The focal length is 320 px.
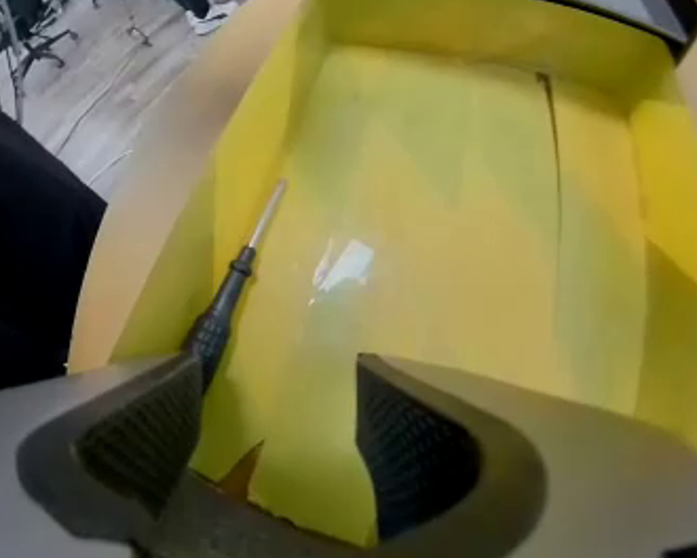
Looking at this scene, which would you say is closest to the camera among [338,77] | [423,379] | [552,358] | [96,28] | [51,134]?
[423,379]

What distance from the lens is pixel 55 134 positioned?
1.023 meters

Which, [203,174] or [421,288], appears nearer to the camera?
[203,174]

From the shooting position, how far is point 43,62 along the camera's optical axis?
1.190m

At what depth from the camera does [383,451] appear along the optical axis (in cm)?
9.2

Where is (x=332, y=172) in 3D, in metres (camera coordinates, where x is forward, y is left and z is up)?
(0.148, 0.007, 0.051)

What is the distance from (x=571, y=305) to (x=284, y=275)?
124 mm

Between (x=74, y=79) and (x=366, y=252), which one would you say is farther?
(x=74, y=79)

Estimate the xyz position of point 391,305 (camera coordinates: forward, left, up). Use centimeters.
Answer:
(13.4, -1.8, -1.1)

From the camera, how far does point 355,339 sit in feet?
0.433

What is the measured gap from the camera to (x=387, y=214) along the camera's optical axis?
0.142 metres

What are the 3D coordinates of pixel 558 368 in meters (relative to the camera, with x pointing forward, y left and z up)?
(0.125, -0.085, -0.039)

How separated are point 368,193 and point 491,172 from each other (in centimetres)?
6.0

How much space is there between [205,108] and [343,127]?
0.312ft

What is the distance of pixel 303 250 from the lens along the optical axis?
0.141 meters

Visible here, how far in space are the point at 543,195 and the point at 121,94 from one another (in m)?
1.683

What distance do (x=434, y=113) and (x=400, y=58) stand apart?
1.76 inches

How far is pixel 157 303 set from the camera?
0.329ft

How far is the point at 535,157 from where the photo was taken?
143 mm

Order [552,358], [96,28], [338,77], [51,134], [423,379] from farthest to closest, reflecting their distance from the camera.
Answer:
[96,28] > [51,134] > [338,77] > [552,358] > [423,379]

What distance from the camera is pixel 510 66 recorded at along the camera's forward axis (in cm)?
15.0

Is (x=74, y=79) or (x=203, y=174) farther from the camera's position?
(x=74, y=79)

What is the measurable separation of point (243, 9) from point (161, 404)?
0.941 feet
